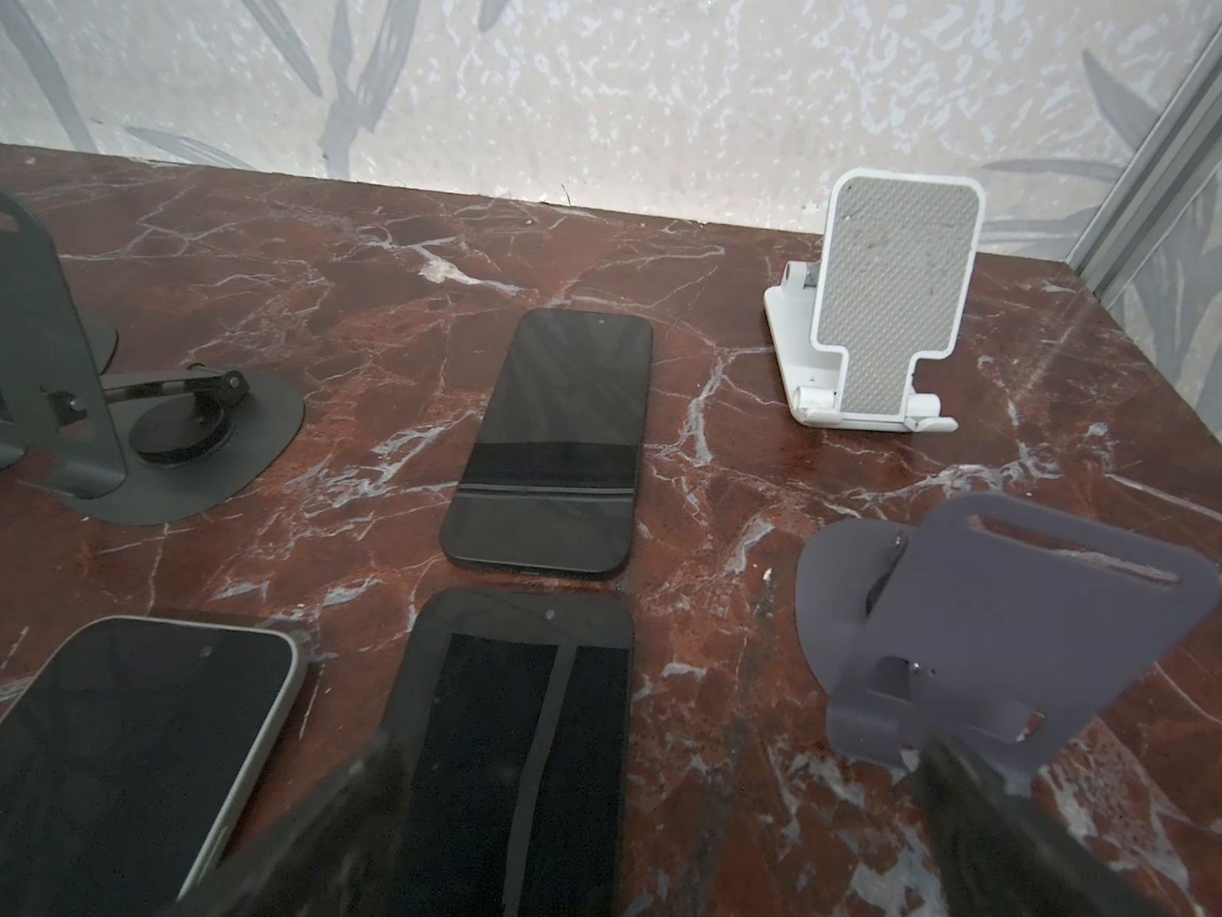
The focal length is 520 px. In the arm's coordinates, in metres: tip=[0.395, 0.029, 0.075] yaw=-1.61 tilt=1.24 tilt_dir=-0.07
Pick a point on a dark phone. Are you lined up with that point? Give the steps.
Dark phone: at (509, 701)
Spot straight below the gripper: (633, 838)
Error right in the image ≈ -0.038 m
Error up in the image ≈ 0.031 m
Image right, in the arm's axes = (cos(yaw), sin(yaw)) = (cos(-1.61), sin(-1.61)) = (-0.039, -0.999)
Image up, in the arm's axes = (-sin(yaw), cos(yaw)) = (0.999, -0.039)
Move = error right × image right + error up × image up = -0.038 × (-0.039, -0.999) + 0.031 × (0.999, -0.039) = (0.032, 0.037) m
Target = tip + move = (0.395, 0.029) + (0.032, 0.037) = (0.427, 0.066) m
Length of the move = √(0.032² + 0.037²) = 0.049 m
Lined up (within 0.02 m)? 0.049 ≥ 0.02, so no
